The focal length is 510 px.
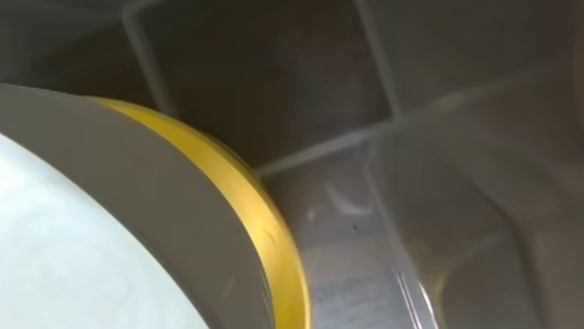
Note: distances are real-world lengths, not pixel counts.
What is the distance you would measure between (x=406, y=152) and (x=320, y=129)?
0.030 m

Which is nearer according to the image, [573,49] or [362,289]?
[573,49]

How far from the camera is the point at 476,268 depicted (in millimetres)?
182

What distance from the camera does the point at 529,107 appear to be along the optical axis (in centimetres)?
16.9

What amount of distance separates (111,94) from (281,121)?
0.062 m

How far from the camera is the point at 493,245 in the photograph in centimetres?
17.9

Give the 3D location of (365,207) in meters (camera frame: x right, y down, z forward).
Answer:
(0.026, 0.015, 0.180)

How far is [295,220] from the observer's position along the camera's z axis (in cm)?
18.3

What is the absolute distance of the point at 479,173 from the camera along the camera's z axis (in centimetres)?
17.5

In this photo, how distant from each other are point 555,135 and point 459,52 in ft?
0.136

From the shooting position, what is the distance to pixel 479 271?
0.182 m

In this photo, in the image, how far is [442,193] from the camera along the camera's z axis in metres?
0.177

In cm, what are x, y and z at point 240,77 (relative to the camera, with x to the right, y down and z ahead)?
(-1.8, -2.9, 17.5)

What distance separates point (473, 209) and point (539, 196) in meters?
0.021

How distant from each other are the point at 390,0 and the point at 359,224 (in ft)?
0.246

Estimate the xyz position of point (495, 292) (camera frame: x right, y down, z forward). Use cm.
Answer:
(7.3, 4.6, 18.3)

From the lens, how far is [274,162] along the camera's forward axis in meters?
0.180

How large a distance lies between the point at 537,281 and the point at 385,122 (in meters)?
0.078

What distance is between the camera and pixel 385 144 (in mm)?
175
